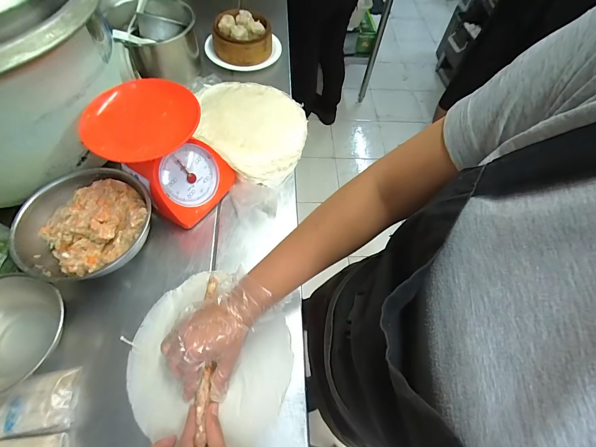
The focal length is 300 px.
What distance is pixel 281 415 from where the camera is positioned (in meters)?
0.407

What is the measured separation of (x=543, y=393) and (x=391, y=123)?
203.6cm

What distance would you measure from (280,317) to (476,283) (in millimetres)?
326

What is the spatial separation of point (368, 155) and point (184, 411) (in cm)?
165.4

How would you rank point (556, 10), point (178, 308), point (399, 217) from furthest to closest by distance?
point (556, 10) > point (178, 308) > point (399, 217)

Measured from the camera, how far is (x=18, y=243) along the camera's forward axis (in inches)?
17.08

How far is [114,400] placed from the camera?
1.412 ft

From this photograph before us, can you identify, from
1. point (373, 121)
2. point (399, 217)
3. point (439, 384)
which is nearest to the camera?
point (439, 384)

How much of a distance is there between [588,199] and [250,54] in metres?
0.754

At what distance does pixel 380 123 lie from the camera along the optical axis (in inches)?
77.37

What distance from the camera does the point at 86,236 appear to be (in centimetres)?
44.8

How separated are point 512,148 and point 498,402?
0.510 ft

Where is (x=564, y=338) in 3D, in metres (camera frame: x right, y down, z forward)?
(0.134, 0.058, 0.153)

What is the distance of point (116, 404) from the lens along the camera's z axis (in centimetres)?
42.8

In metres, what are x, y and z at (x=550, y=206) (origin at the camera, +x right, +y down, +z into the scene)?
(0.139, -0.009, 0.168)

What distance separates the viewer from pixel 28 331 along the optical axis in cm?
42.5

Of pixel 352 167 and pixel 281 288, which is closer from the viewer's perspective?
pixel 281 288

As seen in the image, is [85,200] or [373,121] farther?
[373,121]

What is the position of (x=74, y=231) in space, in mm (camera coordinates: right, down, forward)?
(-317, 11, 431)

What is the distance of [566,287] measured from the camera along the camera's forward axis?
0.516 ft

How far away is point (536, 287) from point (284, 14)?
3.628ft

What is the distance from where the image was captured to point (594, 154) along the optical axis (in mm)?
158

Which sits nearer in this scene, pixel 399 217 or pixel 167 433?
pixel 399 217
